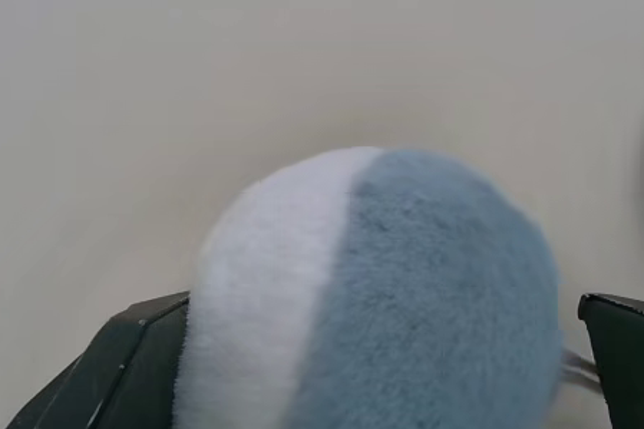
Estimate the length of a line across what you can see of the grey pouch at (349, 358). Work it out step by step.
Real size ≈ 6.0 cm
Opposite edges: (186, 340), (558, 383)
Size in the image = sqrt((558 - 186)^2 + (383 - 340)^2) = 374 px
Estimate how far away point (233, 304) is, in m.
0.084
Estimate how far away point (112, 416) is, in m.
0.065
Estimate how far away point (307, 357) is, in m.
0.079
